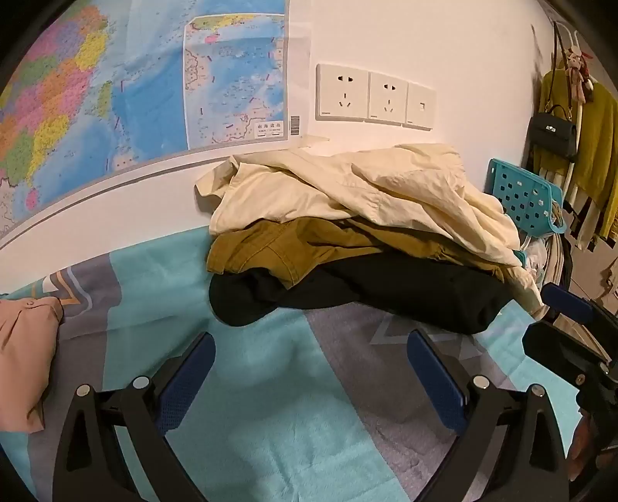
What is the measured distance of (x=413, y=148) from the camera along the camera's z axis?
1.282ft

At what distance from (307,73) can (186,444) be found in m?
0.437

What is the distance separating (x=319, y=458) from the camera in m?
0.129

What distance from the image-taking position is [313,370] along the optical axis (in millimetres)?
191

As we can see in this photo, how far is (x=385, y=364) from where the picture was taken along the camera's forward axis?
0.194m

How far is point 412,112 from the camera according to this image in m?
0.347

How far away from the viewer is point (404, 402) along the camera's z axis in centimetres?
16.3

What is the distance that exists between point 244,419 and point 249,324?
0.322 feet

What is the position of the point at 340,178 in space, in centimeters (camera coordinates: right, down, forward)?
(3.1, -8.8, 23.3)

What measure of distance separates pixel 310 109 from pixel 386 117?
0.469 feet

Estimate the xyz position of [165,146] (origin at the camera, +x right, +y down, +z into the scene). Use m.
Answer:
(-0.189, -0.152, 0.238)

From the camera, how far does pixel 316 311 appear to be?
0.800 ft

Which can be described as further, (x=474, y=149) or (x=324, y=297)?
(x=474, y=149)

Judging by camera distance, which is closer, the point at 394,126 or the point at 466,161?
the point at 394,126

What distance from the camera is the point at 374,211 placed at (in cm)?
22.9

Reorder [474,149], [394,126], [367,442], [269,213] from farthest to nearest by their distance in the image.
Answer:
[474,149], [394,126], [269,213], [367,442]

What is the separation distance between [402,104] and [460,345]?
393 mm

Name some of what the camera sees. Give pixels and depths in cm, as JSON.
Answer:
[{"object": "striped bedsheet", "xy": [270, 406], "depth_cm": 16.3}]
